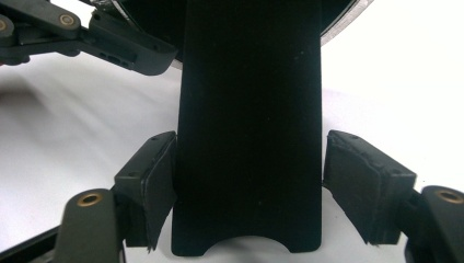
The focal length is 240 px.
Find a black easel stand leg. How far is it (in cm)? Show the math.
Pixel: (246, 179)
Edge pixels: (178, 128), (321, 128)
Span in the image = 321 − 178 = 143 px
Physical span ≈ 5.3 cm
Distance = focal length × physical span ÷ span in the image = 240 × 5.3 ÷ 143 = 8.9 cm
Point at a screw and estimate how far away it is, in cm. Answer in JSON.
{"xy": [67, 19], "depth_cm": 10.4}
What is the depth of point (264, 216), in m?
0.087
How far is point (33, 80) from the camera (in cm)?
18.4
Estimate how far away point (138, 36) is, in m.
0.114
